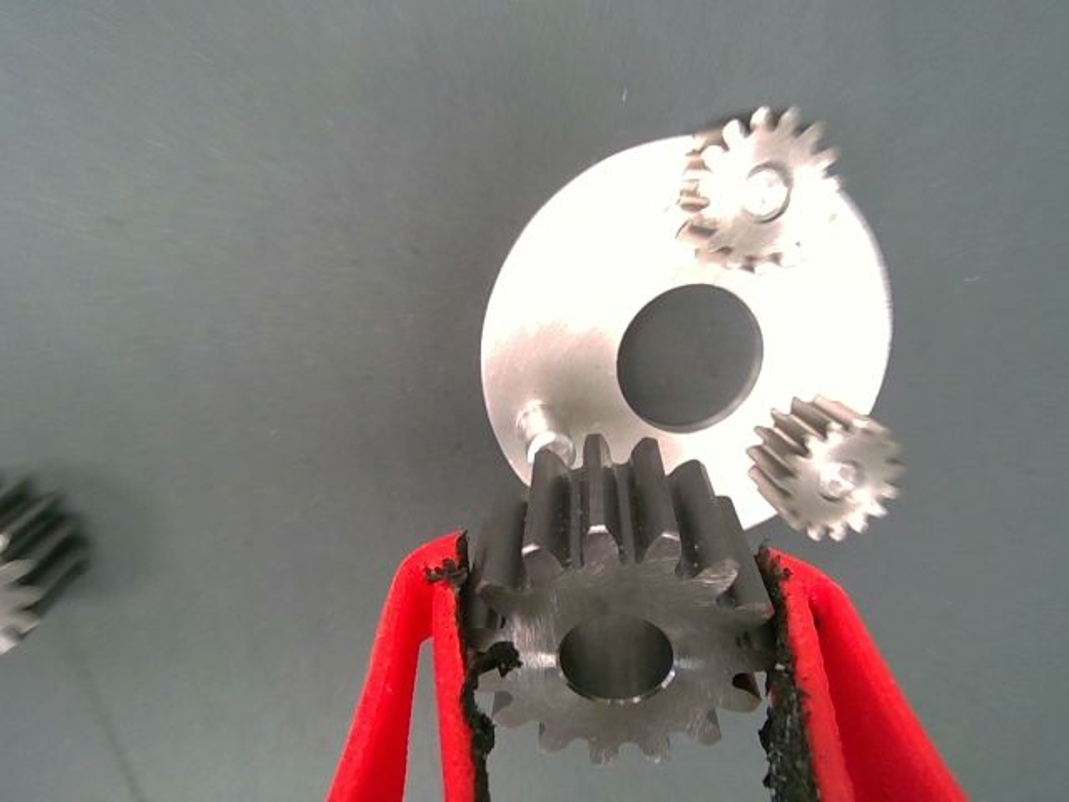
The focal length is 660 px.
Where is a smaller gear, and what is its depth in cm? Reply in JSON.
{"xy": [622, 622], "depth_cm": 8.8}
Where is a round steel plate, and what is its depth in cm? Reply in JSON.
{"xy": [562, 324], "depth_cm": 21.8}
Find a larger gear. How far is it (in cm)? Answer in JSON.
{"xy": [29, 560], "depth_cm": 21.0}
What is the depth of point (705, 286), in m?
0.22
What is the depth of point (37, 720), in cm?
25.1
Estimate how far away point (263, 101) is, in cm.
19.1
